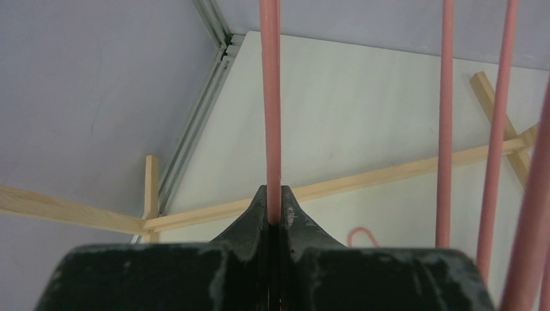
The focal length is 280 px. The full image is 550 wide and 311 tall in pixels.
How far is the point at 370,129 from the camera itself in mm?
478

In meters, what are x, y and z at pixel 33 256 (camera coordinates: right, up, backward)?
(-0.336, -0.137, -0.379)

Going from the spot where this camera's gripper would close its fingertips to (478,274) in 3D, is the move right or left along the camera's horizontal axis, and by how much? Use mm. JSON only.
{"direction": "right", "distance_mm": 25}

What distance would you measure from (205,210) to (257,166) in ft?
0.374

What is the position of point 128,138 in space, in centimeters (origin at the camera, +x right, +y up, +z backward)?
(-25.7, 3.0, -47.3)

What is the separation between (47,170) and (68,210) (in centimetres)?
8.7

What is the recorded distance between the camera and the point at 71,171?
39.7 cm

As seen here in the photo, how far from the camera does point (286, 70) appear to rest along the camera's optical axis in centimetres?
55.2

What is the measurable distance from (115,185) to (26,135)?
0.161 m

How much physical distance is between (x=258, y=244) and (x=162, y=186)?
0.502m

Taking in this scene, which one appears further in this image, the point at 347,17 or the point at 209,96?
the point at 209,96

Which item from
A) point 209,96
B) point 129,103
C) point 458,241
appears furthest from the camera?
point 209,96

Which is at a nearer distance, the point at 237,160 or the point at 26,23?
the point at 26,23

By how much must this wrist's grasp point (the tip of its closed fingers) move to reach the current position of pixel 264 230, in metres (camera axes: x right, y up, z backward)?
(-0.003, -0.005, 0.059)

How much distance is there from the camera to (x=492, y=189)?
40.3 cm

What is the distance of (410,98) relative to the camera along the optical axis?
0.483 meters

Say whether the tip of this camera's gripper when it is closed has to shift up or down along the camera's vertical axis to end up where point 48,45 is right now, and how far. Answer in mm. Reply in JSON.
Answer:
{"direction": "up", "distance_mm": 151}

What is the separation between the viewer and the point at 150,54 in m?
0.471

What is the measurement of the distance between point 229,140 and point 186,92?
0.155 meters

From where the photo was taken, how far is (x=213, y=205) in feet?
1.588

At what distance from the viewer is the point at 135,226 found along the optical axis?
0.431 meters

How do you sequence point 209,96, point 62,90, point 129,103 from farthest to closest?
point 209,96 → point 129,103 → point 62,90

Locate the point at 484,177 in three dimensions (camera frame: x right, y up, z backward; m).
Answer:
(0.307, -0.031, -0.415)

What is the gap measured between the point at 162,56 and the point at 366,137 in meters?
0.385

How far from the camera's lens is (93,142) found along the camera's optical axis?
41.7 cm

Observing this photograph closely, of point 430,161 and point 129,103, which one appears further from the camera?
point 129,103

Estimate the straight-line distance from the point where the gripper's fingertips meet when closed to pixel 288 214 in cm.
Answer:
4.8
